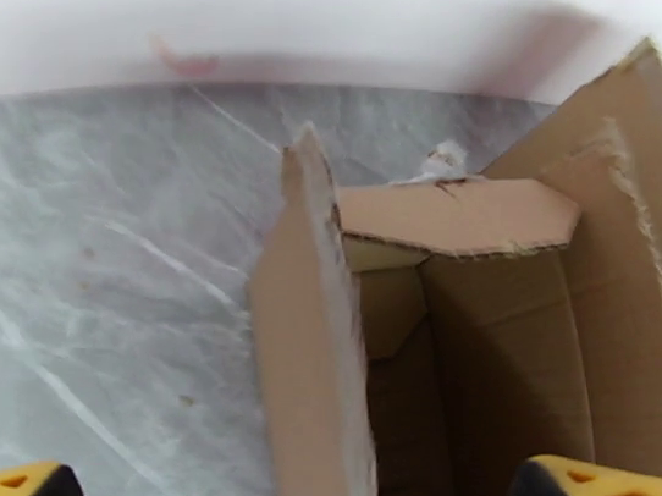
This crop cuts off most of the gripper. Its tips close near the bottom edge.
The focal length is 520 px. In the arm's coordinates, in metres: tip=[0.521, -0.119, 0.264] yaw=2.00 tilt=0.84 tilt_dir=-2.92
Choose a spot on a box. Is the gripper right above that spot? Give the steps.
Box: at (453, 330)
Going straight down, the gripper lands at: (217, 439)
Error right in the image ≈ 0.154 m
Error up in the image ≈ 0.072 m
Image right, in the arm's axes = (cos(yaw), sin(yaw)) = (cos(2.00), sin(2.00)) = (-0.416, 0.909)
Image up, in the arm's axes = (-sin(yaw), cos(yaw)) = (-0.909, -0.416)
Move = error right * image right + error up * image up = 0.154 * (-0.416, 0.909) + 0.072 * (-0.909, -0.416) = (-0.130, 0.110) m
New position = tip + move = (0.521, -0.119) + (-0.130, 0.110) = (0.391, -0.009) m
Distance to move = sqrt((-0.130)^2 + 0.110^2) = 0.170 m
Lined up (within 0.02 m)? 0.170 >= 0.02, so no
